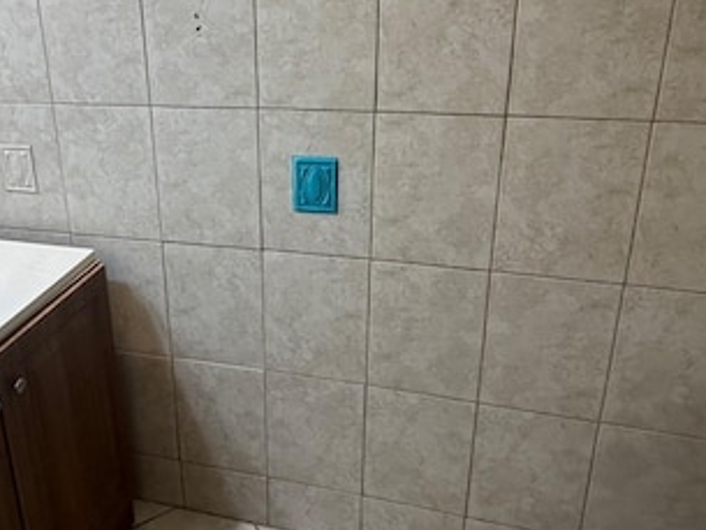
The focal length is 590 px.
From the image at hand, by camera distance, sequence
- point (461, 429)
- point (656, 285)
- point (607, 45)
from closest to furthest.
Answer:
point (607, 45), point (656, 285), point (461, 429)

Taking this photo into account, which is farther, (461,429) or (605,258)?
(461,429)

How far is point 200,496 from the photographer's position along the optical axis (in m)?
1.72

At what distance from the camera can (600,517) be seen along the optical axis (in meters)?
1.54

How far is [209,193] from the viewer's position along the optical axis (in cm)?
129

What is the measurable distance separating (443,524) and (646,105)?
1094 mm

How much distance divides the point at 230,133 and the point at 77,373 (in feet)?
2.10

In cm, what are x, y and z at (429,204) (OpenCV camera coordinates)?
(15, -13, 125)

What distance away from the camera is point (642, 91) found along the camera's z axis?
1097 mm

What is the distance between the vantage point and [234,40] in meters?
1.13

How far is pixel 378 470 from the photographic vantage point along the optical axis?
1588 millimetres

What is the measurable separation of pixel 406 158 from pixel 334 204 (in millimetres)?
181

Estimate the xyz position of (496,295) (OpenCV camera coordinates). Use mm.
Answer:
(285, 48, 1317)

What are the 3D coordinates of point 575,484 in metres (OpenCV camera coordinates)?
(0.47, 0.47, 1.51)

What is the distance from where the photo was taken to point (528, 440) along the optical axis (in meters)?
1.47

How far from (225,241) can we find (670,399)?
38.2 inches

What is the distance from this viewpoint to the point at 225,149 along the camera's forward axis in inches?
48.7

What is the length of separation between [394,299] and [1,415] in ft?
2.66

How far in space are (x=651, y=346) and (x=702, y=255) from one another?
0.21m

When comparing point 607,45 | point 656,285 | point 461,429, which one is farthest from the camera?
point 461,429

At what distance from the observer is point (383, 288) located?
1347 mm

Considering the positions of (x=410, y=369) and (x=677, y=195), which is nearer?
(x=677, y=195)

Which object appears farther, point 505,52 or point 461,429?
point 461,429
